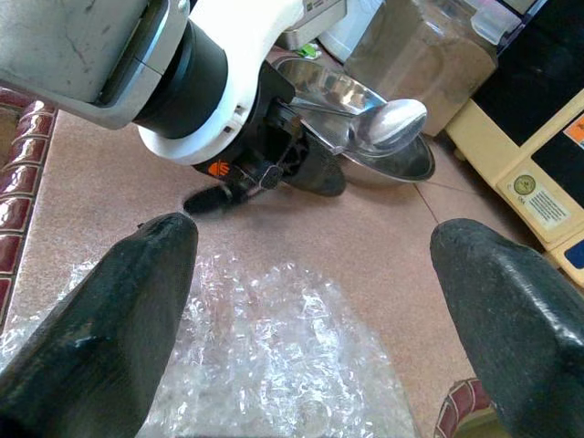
The spot at pixel (251, 135) or the spot at pixel (269, 352), which one's closer? the spot at pixel (269, 352)
How far away from the viewer does the spot at pixel (467, 23) sit? approx. 331 millimetres
What's the depth to the spot at pixel (468, 204)? approx. 367 millimetres
If you stretched a string from the spot at pixel (468, 204) straight to the spot at pixel (372, 272), how long would it be? approx. 193 millimetres
Is the spot at pixel (172, 320) farther from the camera than the spot at pixel (372, 272), or is it the other way around? the spot at pixel (372, 272)
Depth reading at the spot at pixel (186, 412)? approx. 109 millimetres
